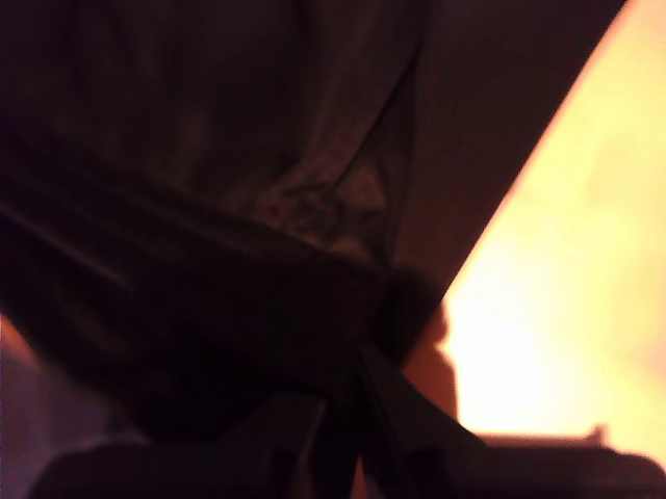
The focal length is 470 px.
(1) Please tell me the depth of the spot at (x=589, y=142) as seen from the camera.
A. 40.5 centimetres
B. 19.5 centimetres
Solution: B.
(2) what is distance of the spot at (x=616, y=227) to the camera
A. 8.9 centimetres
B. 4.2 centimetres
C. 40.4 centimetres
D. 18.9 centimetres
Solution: D.
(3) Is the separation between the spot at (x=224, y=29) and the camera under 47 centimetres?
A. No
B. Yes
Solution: B.
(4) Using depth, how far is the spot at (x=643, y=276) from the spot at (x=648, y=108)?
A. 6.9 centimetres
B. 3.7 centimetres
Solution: A.
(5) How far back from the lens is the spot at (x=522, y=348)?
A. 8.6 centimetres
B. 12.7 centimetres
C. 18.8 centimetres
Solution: C.
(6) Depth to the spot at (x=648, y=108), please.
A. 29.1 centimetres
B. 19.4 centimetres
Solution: B.
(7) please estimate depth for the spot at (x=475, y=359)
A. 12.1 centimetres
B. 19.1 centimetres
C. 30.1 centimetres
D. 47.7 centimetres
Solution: B.
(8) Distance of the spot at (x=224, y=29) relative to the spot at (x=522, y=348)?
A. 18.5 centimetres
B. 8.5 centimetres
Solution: A.
